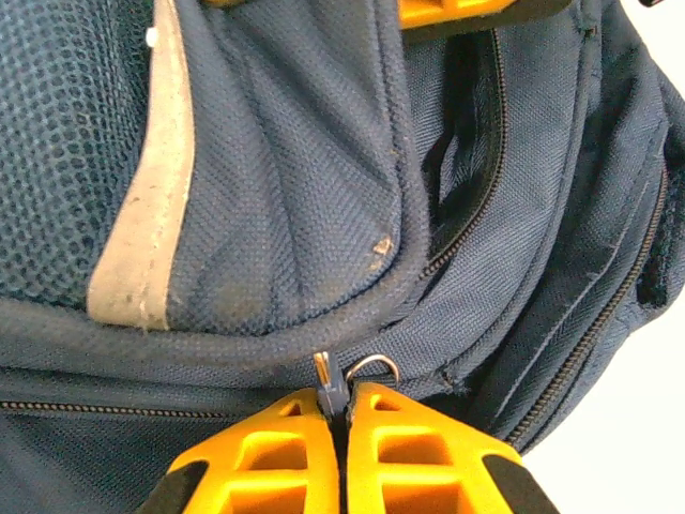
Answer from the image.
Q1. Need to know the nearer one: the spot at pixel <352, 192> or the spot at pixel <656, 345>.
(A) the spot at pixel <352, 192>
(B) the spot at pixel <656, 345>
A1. A

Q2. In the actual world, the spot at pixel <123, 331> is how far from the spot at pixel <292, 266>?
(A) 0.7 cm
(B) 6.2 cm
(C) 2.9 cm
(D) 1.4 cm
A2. C

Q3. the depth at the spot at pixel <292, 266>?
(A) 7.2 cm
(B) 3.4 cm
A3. A

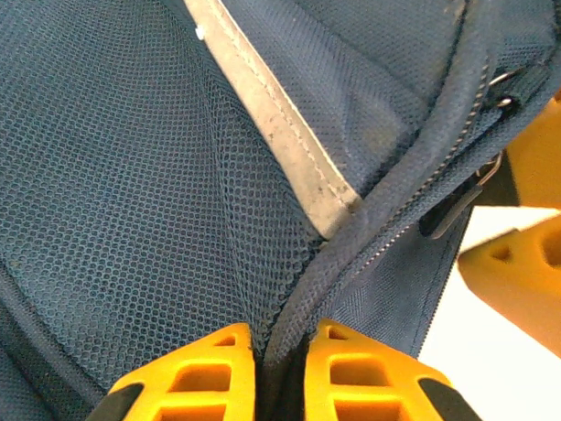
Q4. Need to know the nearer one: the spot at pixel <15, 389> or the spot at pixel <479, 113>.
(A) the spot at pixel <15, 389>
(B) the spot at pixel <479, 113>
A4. B

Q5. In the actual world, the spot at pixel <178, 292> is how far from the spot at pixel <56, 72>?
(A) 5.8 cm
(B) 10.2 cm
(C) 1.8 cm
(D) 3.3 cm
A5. B

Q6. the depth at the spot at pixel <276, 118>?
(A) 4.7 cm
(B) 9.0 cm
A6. B

